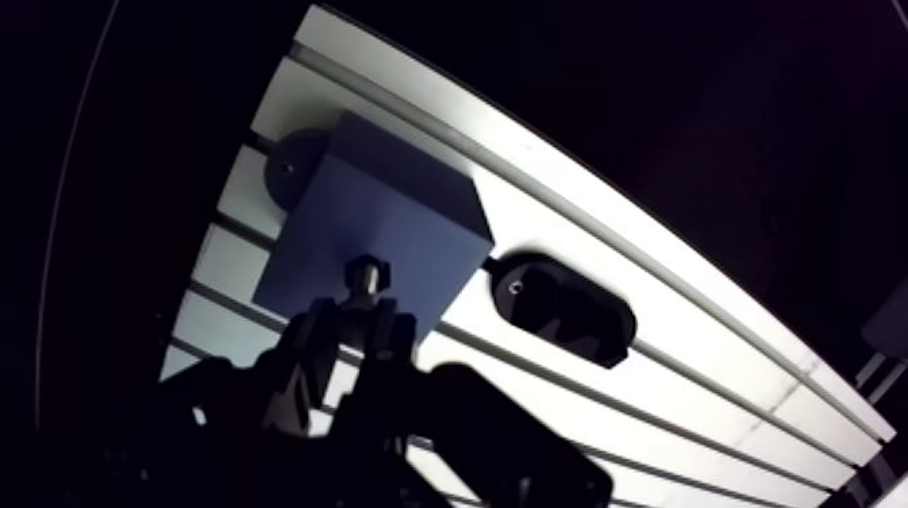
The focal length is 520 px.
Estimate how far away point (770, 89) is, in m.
1.130
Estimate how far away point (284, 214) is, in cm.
26.4
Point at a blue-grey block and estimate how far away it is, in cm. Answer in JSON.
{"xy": [389, 207], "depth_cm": 19.2}
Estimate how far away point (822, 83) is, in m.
1.126
